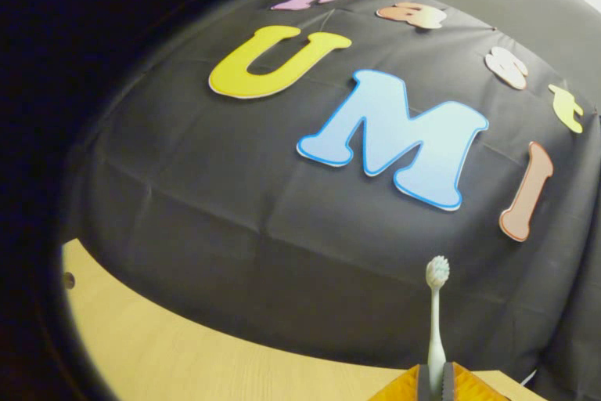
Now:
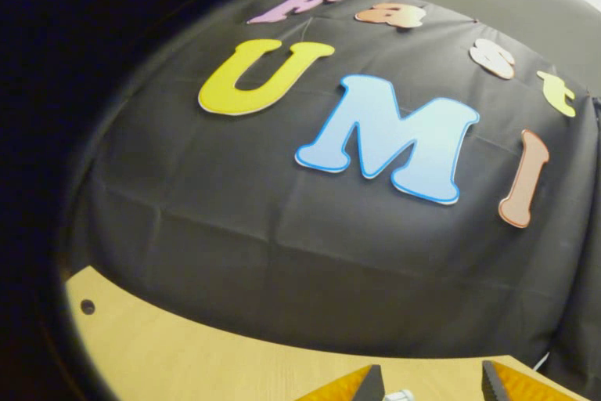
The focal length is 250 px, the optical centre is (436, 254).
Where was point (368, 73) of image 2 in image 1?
[381, 69]
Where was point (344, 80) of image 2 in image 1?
[357, 74]
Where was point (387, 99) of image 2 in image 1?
[398, 98]
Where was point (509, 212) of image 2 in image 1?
[509, 224]
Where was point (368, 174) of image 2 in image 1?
[370, 171]
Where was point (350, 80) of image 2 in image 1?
[362, 74]
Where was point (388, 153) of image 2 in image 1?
[393, 152]
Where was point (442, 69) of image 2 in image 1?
[456, 73]
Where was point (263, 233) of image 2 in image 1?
[254, 222]
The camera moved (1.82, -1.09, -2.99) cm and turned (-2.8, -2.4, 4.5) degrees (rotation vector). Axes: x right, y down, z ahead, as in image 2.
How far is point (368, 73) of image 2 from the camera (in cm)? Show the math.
In image 1: (381, 69)
Lens distortion: too large to triangulate
Depth by eye: about 51.7 cm
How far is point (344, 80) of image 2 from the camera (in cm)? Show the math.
In image 1: (357, 74)
Lens distortion: too large to triangulate
Depth by eye: about 49.4 cm
